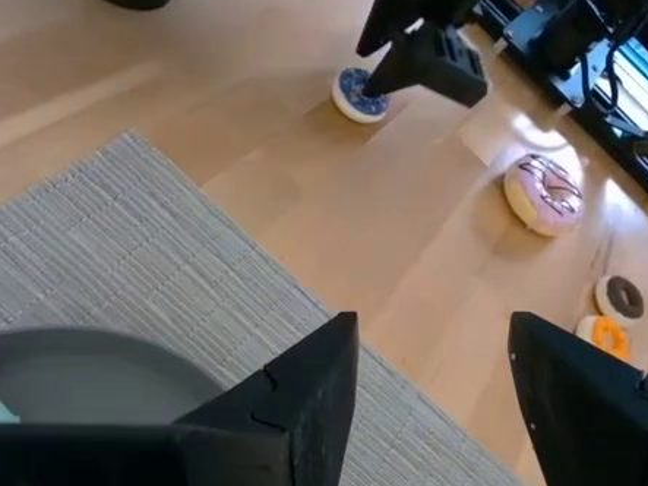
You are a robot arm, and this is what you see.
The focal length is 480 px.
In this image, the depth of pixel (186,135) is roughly 33 centimetres.
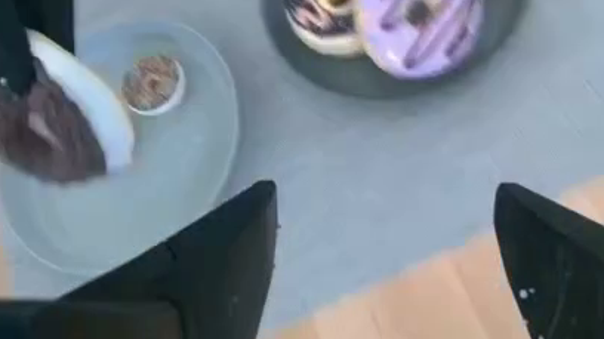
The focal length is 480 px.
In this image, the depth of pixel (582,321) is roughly 7 centimetres.
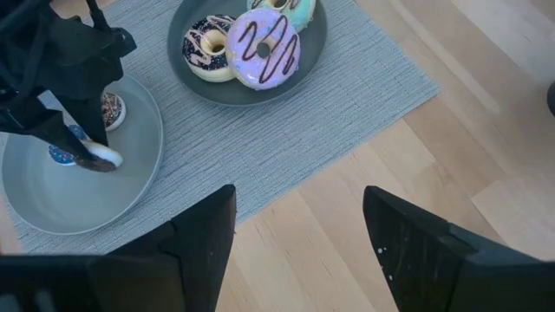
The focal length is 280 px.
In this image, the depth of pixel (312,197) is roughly 30 centimetres.
